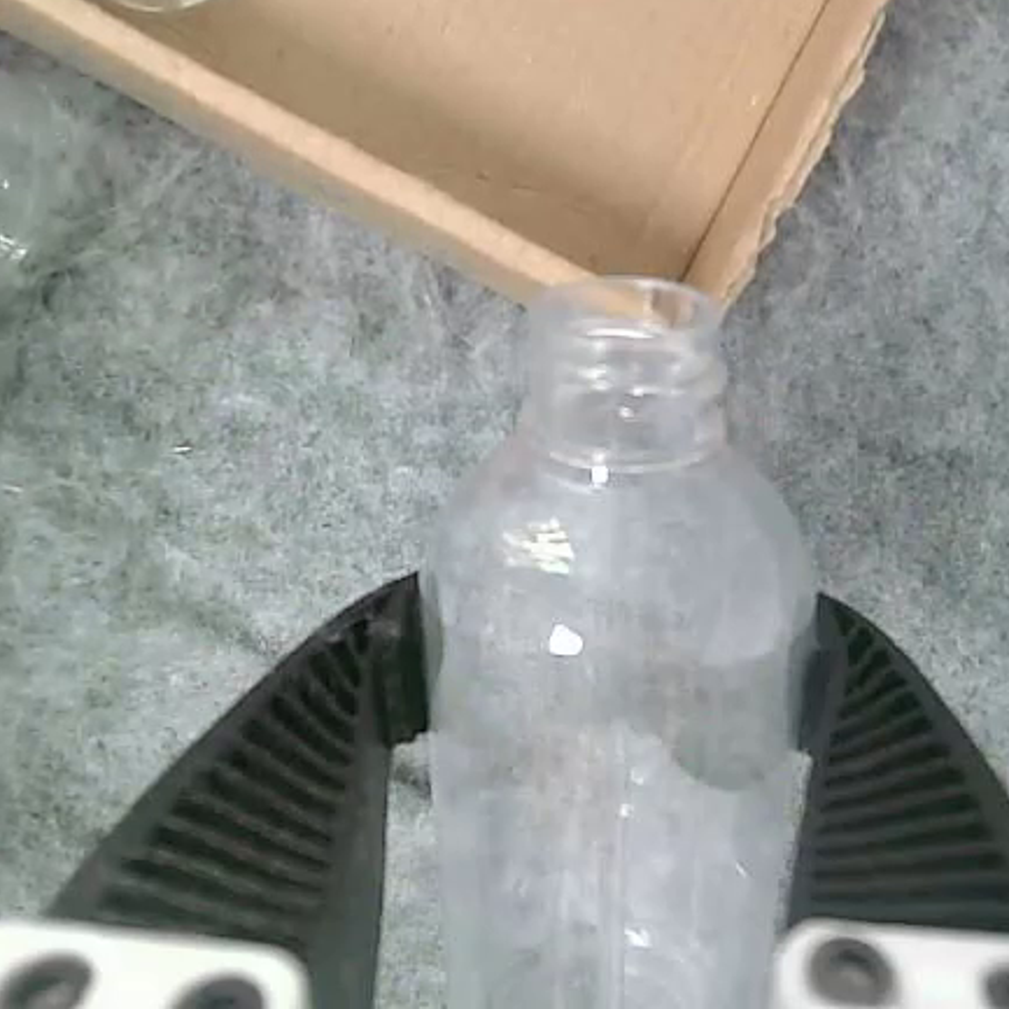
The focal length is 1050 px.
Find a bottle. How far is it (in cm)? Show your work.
Pixel: (618, 576)
Opposite edges: (429, 644), (802, 644)
Span in pixels = 802 - 429 = 373 px
Physical span: about 4.3 cm
Depth = focal length * physical span / span in pixels = 1050 * 4.3 / 373 = 12.1 cm
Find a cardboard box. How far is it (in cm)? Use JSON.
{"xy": [555, 87], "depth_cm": 20.4}
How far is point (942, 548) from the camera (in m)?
0.21
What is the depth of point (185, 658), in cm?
20.4
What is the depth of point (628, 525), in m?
0.12
